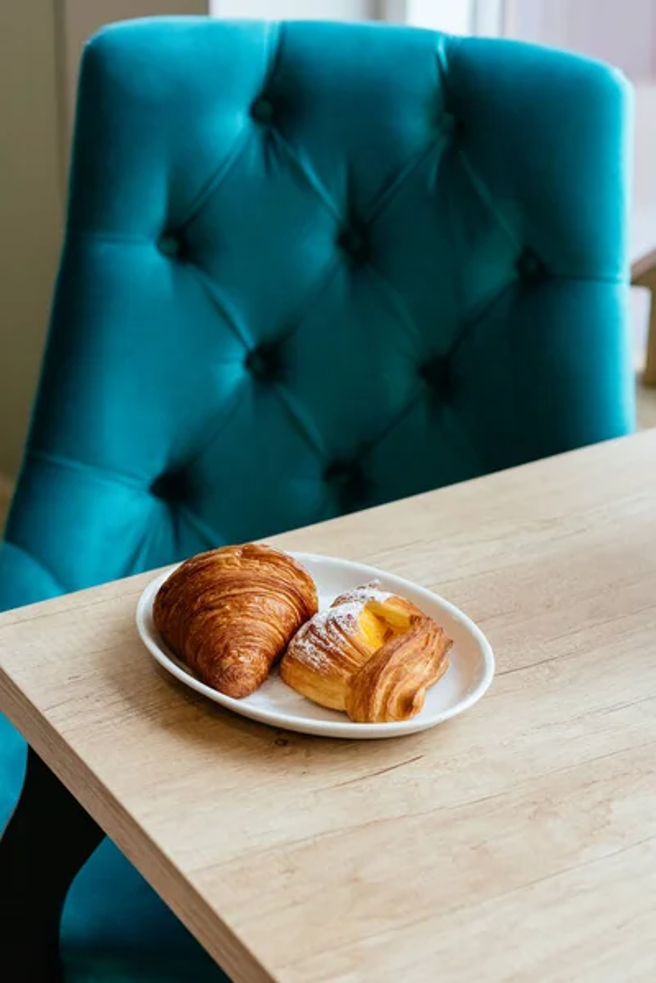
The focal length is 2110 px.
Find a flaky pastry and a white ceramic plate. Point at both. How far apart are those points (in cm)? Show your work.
Flaky pastry: pixel (233, 613), depth ≈ 138.4 cm
White ceramic plate: pixel (330, 721), depth ≈ 134.4 cm
Offset in the image plane ≈ 9.2 cm
Depth offset = 138.4 - 134.4 = 4.0 cm
Distance = √(offset in the image plane² + depth offset²) = √(9.2² + 4.0²) = 10.0 cm
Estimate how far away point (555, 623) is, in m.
1.50
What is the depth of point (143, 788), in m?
1.29
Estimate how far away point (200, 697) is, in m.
1.39
